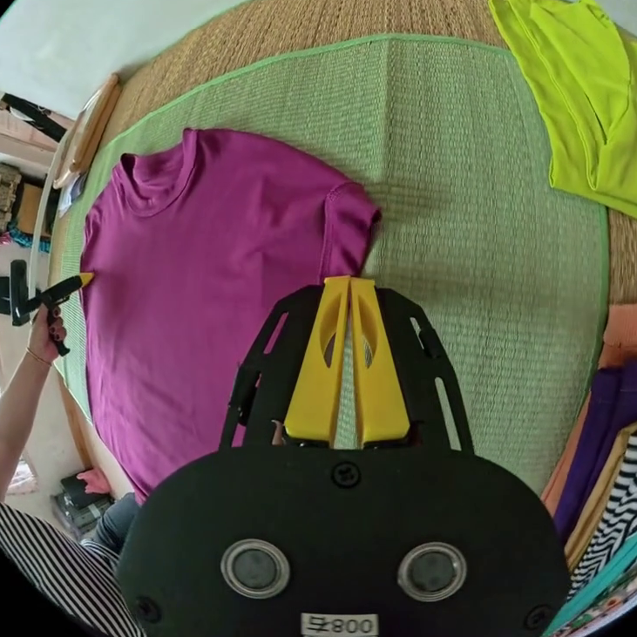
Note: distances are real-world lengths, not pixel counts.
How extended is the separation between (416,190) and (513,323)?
16.7 centimetres

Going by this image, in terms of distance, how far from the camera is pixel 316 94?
0.242 m

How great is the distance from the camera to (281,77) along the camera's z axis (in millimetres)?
255

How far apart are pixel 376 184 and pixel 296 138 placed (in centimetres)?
13.1

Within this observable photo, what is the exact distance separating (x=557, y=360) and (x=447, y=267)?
157 millimetres

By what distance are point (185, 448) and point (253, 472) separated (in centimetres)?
44.0

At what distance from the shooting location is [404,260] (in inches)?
8.78

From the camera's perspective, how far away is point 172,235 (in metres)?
0.346

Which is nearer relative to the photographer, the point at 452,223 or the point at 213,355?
the point at 452,223

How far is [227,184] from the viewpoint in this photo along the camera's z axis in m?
0.296

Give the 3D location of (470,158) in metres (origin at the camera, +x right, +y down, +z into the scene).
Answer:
(0.156, -0.163, 0.185)

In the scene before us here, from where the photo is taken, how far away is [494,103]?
0.160 meters

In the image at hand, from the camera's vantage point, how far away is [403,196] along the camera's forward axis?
0.216 metres

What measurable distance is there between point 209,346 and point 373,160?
31.4 centimetres

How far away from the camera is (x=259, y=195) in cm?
27.7

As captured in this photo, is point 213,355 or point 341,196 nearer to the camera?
point 341,196

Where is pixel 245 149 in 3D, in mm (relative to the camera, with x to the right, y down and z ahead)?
(-107, -228, 279)

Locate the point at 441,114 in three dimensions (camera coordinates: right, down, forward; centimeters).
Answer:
(13.4, -22.5, 18.8)

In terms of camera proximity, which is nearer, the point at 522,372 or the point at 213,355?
the point at 522,372

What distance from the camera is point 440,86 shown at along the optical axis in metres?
0.180

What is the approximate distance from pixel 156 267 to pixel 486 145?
1.662 ft
